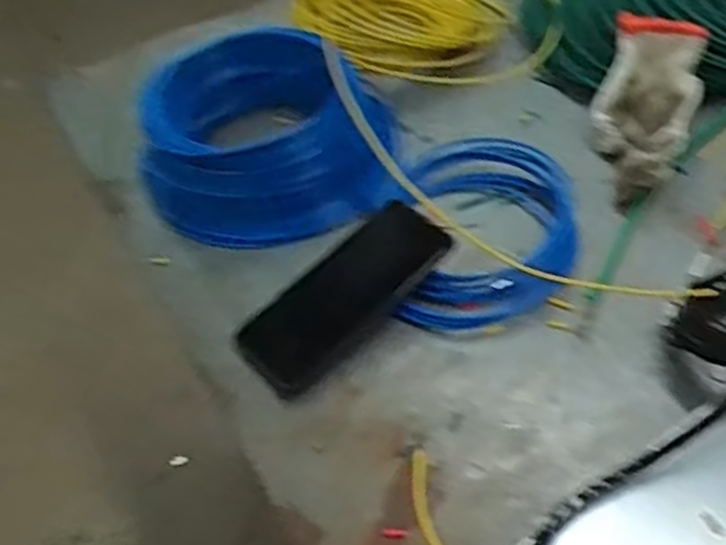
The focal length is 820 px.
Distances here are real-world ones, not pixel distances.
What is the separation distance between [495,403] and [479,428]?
2.2cm

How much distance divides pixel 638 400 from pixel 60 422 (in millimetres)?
870

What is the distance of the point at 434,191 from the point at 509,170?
0.07 meters

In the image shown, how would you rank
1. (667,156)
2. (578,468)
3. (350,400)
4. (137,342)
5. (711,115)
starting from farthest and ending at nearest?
1. (137,342)
2. (711,115)
3. (667,156)
4. (350,400)
5. (578,468)

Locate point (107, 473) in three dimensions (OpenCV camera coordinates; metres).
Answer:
(-0.350, 0.290, 1.247)

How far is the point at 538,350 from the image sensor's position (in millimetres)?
571

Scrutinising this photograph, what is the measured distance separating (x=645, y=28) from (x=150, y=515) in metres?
0.99

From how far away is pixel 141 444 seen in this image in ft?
4.08

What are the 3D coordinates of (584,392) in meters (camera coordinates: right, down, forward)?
(0.152, 0.082, 0.544)

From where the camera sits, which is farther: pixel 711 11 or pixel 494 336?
pixel 711 11

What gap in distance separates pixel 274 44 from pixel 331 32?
0.162 ft

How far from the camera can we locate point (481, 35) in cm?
82.9

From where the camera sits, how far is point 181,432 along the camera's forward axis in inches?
49.65

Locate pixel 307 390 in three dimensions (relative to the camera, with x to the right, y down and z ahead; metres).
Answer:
(-0.036, 0.084, 0.586)

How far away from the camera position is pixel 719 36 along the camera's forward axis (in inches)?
28.44

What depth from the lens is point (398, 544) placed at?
49.5 cm

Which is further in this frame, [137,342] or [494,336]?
[137,342]

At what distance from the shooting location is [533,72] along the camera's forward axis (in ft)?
2.55

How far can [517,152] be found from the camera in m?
0.68

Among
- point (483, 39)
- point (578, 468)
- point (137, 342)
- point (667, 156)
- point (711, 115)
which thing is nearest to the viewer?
point (578, 468)

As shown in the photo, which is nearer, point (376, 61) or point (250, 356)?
point (250, 356)

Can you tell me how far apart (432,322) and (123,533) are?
0.85m

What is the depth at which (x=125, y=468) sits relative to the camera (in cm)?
125.3
